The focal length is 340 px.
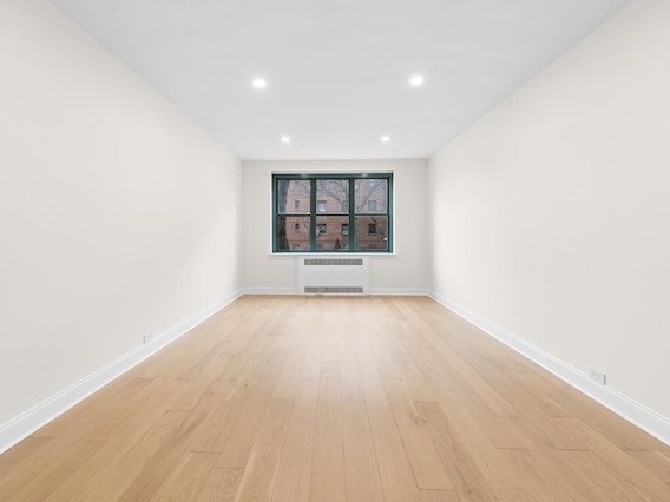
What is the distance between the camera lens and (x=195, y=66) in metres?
2.77

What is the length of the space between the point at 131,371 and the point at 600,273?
3.51 m

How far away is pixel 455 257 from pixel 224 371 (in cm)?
363

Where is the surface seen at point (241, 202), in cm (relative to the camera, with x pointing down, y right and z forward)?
(-90, -173, 614)

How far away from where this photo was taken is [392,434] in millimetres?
1856

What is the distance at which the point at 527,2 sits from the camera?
6.95 feet

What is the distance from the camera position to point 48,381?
1938mm

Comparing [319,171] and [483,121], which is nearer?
[483,121]

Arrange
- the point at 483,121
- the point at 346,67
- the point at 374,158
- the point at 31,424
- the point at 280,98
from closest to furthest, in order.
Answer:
the point at 31,424 → the point at 346,67 → the point at 280,98 → the point at 483,121 → the point at 374,158

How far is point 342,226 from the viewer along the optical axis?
661 cm

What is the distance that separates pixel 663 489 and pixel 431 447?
3.07 feet

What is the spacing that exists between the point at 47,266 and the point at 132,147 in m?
1.29

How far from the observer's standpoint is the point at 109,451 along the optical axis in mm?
1642

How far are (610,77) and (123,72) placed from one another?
139 inches

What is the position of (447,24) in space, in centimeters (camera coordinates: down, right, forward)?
(-153, 75, 231)

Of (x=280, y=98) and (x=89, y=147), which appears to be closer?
(x=89, y=147)

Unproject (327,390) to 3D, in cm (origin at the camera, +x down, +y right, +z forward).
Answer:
(98, -6, 238)

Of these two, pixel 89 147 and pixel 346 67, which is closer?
pixel 89 147

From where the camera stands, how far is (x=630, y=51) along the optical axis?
2.12 meters

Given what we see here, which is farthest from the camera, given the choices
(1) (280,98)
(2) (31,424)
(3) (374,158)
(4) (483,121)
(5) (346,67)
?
(3) (374,158)

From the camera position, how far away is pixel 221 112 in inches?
149

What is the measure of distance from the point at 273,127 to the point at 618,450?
14.0 feet

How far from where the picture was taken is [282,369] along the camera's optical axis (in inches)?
108
